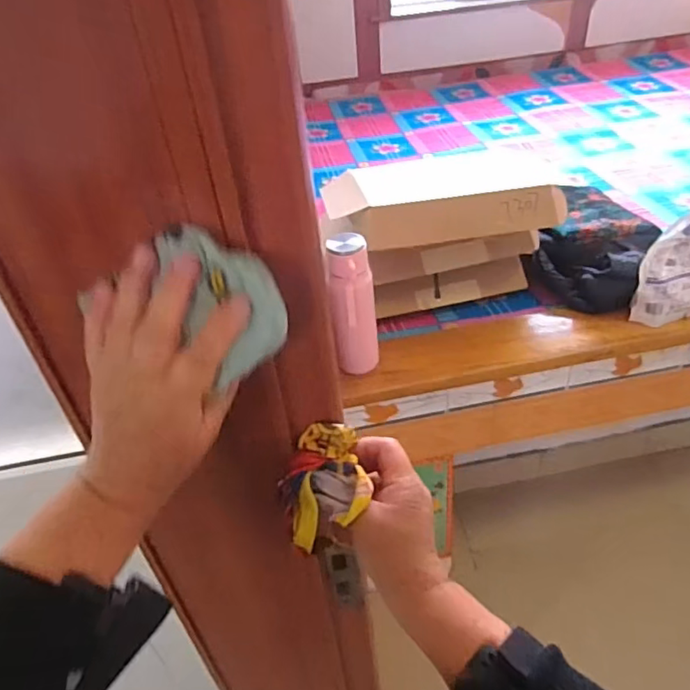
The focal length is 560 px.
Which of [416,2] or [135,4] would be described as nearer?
[135,4]

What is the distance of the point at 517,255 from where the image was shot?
1.190 m

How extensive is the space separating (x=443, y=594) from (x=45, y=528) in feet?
0.829

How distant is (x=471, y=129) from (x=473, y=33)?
2.583 ft

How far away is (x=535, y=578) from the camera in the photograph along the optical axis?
1877 mm

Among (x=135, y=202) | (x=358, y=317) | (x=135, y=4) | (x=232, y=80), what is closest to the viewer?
(x=135, y=4)

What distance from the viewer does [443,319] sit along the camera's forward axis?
118.4cm

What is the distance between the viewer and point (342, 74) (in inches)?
91.87

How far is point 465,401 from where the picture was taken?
1.098 meters

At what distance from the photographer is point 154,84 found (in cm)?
26.5

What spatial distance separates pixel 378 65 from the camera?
2390mm

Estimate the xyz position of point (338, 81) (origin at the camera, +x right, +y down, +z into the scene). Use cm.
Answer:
(-2.3, -115.3, 235.6)

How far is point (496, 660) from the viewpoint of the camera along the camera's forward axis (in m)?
0.355

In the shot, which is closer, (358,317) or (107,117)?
(107,117)

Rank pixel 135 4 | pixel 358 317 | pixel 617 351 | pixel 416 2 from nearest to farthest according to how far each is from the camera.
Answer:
pixel 135 4 < pixel 358 317 < pixel 617 351 < pixel 416 2

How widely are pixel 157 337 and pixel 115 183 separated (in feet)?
0.284

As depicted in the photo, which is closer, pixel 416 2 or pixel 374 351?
pixel 374 351

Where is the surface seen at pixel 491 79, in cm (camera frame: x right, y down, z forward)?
(68.3, -124.1, 250.5)

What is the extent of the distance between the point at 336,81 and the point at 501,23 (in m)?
0.826

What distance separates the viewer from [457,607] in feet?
1.266

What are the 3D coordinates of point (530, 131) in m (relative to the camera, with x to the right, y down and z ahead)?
(0.684, -0.791, 1.996)

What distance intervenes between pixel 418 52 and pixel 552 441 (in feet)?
5.859

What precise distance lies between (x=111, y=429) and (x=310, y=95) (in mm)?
2369
